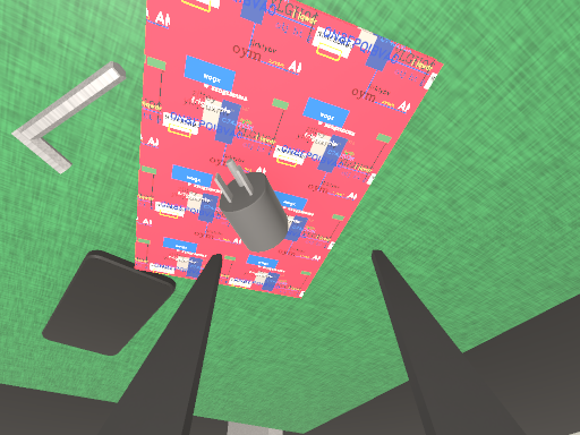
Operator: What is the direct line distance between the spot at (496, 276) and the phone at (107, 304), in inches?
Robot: The spot at (496, 276) and the phone at (107, 304) are 13.7 inches apart.
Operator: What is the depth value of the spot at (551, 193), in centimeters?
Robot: Seen from the camera, the spot at (551, 193) lies at a depth of 22.3 centimeters.
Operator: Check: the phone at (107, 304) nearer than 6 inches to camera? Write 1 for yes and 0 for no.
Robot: 0
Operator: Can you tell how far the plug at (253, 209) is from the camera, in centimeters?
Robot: In this image, the depth of the plug at (253, 209) is roughly 16.6 centimeters.
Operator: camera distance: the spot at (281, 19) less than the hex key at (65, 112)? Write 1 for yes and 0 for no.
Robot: 1
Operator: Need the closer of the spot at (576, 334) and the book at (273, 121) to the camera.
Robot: Of the spot at (576, 334) and the book at (273, 121), the one in front from the camera's view is the book at (273, 121).
